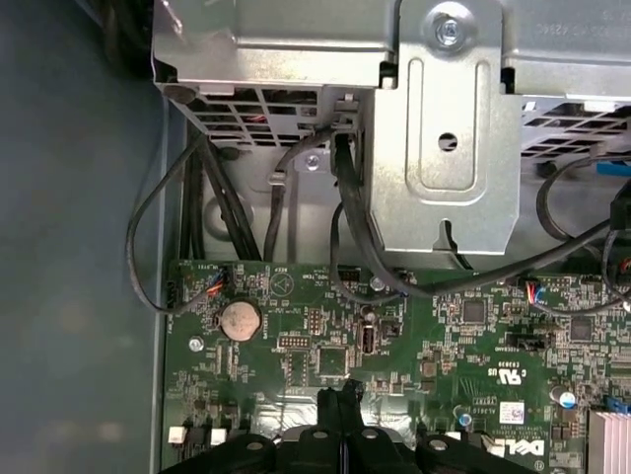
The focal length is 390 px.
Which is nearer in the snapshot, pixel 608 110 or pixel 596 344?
pixel 608 110

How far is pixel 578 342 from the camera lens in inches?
8.19

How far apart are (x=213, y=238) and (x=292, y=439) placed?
138 mm

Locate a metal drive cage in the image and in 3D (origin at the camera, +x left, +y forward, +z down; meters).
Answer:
[443,128], at (-0.042, 0.126, -0.037)

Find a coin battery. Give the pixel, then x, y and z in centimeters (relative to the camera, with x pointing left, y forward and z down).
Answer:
(238, 320), at (3.9, 20.1, 4.0)

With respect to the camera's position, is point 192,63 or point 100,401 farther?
point 100,401

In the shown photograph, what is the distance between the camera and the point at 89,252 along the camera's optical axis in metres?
0.140

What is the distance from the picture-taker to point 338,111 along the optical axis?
6.01 inches

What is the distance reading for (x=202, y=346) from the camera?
206 mm

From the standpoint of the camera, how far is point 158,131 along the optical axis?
192 millimetres

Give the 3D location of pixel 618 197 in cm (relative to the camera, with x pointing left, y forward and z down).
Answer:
(-12.8, 16.2, -1.9)

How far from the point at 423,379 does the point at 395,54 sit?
16.0 centimetres

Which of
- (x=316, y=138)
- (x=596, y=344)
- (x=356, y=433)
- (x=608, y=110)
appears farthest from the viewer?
(x=596, y=344)

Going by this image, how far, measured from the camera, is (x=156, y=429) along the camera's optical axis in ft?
0.660

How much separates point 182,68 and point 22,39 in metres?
0.043

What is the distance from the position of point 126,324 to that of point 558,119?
0.651 ft

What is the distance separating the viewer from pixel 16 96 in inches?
4.09

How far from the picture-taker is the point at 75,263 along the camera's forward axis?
0.433 ft

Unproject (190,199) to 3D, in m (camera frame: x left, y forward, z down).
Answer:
(0.070, 0.222, -0.024)
